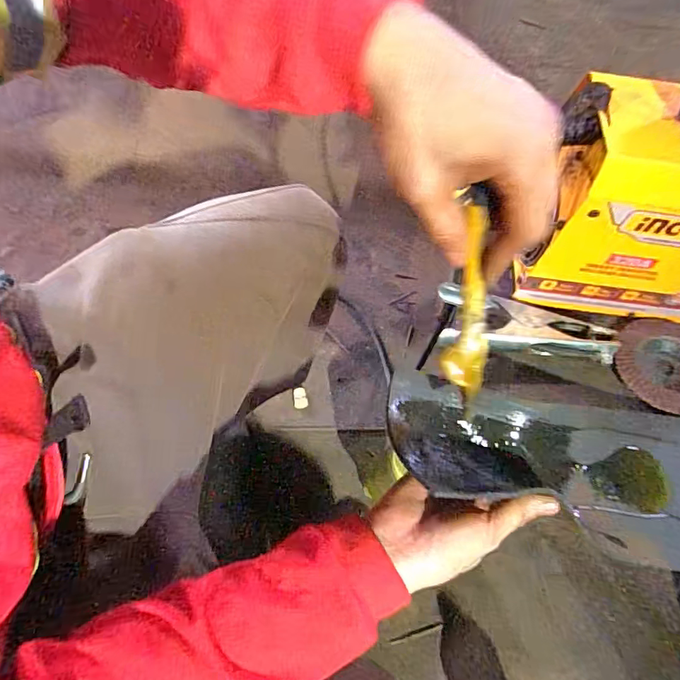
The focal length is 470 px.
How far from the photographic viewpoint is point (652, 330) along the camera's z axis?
18.07 inches

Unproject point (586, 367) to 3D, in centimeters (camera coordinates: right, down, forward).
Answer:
(22.6, 2.5, 43.3)

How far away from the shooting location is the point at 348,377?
2.454ft

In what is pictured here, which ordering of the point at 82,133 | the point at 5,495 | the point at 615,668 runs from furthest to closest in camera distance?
the point at 82,133 > the point at 615,668 > the point at 5,495

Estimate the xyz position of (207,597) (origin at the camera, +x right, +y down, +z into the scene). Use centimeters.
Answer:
(-8.0, 15.5, 28.4)

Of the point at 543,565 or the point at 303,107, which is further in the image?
the point at 543,565

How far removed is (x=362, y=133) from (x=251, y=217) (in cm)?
55.6

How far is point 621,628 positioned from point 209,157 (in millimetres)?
1054

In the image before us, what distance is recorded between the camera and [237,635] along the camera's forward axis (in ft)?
0.873

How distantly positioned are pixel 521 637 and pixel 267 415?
1.459 feet

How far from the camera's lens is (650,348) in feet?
1.493

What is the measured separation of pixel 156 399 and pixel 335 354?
1.309 feet

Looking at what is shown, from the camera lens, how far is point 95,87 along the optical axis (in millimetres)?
995

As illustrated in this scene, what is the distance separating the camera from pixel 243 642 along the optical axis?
0.265 metres

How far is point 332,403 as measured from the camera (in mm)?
727

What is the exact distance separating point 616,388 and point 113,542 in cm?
43.8

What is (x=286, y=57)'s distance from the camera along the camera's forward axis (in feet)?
0.776

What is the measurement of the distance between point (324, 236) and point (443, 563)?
333mm

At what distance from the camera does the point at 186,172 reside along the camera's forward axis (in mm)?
982

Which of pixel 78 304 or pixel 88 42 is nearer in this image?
pixel 88 42

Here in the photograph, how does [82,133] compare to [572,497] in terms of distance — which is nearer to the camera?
[572,497]

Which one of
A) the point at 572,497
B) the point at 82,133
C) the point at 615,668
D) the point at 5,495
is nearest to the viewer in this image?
the point at 5,495

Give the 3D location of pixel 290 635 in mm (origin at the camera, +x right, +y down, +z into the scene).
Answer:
(-28, 169, 270)
